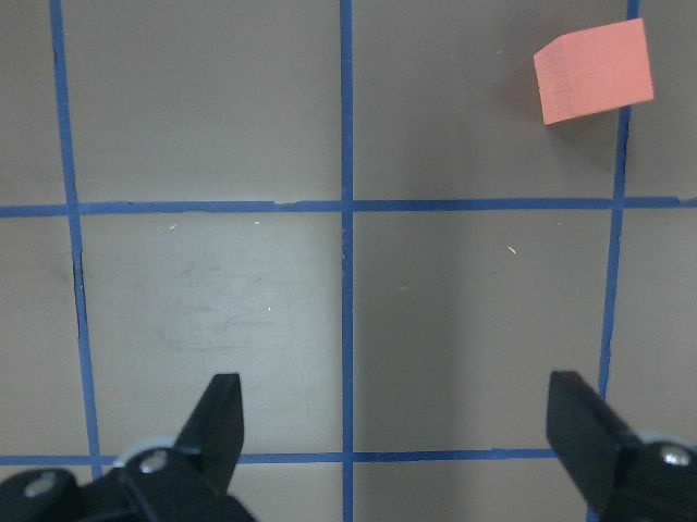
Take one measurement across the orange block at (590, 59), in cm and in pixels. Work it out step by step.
Real size ≈ 5.9 cm
Edges: (584, 31), (602, 110)
Apparent size = √((602 - 584)² + (110 - 31)²) = 81 px
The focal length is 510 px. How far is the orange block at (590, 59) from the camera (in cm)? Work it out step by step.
Depth = focal length × real size / apparent size = 510 × 5.9 / 81 = 37.1 cm
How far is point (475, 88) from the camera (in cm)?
43.3
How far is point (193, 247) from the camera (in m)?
0.45
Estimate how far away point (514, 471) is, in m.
0.49
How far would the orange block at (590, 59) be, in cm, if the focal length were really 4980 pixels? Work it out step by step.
Depth = focal length × real size / apparent size = 4980 × 5.9 / 81 = 362.7 cm
